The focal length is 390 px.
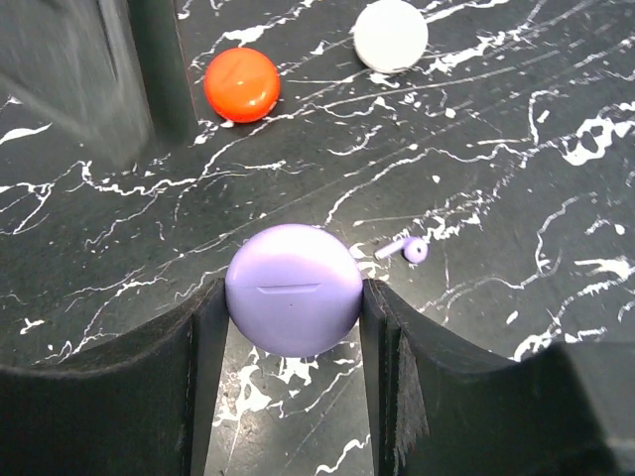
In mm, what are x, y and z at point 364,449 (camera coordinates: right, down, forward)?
(29, 128, 239)

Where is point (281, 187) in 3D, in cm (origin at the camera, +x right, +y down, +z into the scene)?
(-2.5, -3.6, 26.2)

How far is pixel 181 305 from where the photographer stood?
110mm

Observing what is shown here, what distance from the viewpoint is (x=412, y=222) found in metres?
0.259

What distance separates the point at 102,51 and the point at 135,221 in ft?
0.623

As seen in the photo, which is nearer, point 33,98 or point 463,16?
point 33,98

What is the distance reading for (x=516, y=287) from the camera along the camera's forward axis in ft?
0.827

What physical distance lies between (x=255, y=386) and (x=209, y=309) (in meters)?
0.147

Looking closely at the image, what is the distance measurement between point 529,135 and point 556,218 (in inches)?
2.36

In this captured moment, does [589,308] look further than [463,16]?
No

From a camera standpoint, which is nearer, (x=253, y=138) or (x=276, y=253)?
(x=276, y=253)

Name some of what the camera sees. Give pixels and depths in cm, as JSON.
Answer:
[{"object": "purple charging case", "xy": [293, 283], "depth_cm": 12.9}, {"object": "purple earbud", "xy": [408, 248], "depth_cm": 24.5}]

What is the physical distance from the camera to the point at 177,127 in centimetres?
14.2

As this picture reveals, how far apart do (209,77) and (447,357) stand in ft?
0.788

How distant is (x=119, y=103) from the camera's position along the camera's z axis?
0.091 meters

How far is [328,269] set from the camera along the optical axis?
0.130 meters

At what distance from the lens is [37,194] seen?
10.34 inches

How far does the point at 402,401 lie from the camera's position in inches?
3.57
